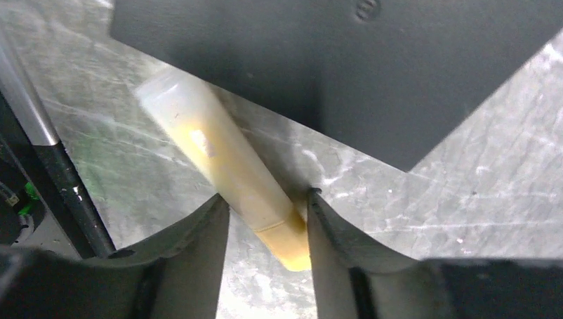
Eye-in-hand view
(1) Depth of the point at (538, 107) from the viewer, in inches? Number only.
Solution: 4.6
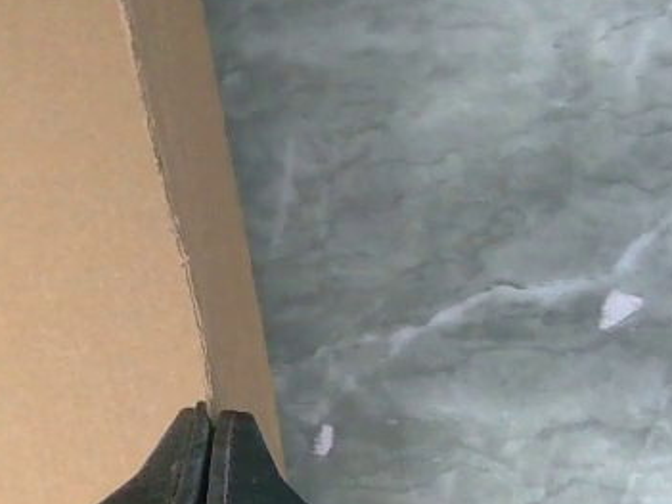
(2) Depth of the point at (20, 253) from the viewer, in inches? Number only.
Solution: 8.3
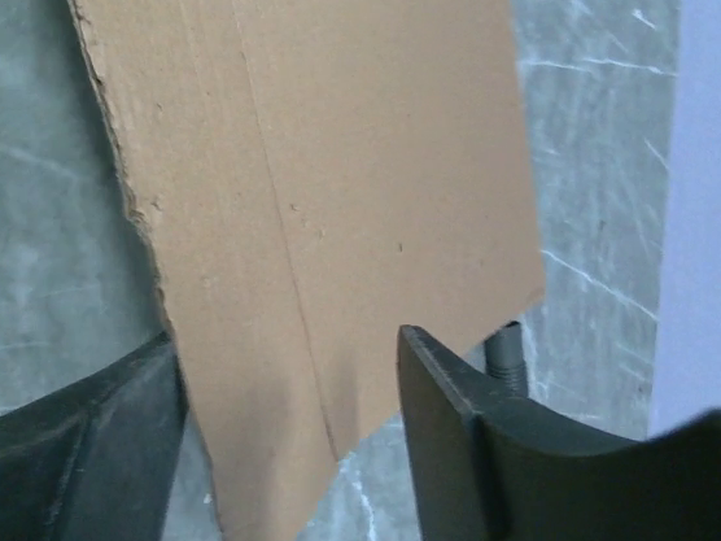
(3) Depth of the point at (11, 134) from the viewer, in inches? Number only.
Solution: 7.6
